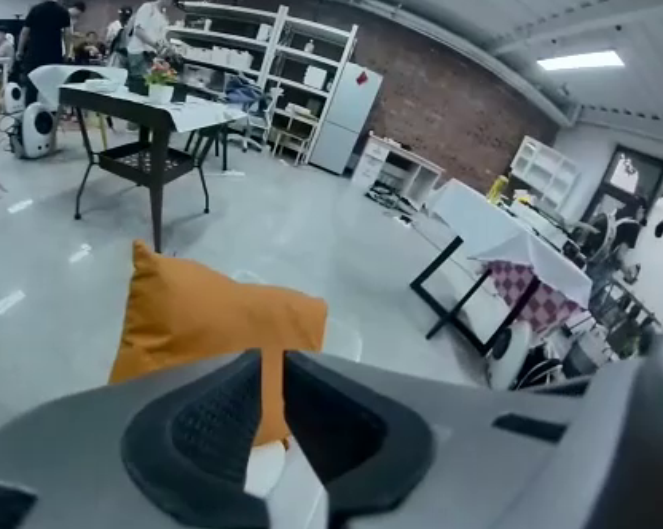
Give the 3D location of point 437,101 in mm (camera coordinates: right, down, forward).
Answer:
(1841, -2533, 3390)

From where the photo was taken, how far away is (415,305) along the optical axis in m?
1.636

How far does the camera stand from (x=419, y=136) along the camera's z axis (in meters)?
3.705

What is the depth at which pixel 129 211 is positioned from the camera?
3.423 ft

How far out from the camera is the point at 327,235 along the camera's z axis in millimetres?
1854

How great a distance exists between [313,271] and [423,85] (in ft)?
12.331

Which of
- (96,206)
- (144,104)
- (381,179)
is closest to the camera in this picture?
(144,104)

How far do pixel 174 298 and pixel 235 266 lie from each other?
0.831 m

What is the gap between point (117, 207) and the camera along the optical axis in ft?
3.299

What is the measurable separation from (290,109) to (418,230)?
94.03 inches

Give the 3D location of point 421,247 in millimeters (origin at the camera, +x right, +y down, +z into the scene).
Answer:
(950, -162, 2571)

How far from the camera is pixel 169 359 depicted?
1.060 ft

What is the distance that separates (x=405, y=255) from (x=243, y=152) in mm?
2258

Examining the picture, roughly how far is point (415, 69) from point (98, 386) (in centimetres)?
479.2

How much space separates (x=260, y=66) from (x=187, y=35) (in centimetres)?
146.8

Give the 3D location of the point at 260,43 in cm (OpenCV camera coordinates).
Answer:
(-82.8, -310.6, 247.8)

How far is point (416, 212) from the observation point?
3.646 meters

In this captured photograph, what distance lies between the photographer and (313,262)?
1497mm

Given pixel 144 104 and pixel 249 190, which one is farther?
pixel 249 190

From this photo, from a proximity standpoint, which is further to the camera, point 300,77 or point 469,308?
point 300,77

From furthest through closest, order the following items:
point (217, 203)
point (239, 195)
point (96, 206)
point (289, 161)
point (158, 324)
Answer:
point (289, 161)
point (239, 195)
point (217, 203)
point (96, 206)
point (158, 324)

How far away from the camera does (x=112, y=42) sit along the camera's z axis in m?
1.480

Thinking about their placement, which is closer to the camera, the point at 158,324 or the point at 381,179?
the point at 158,324
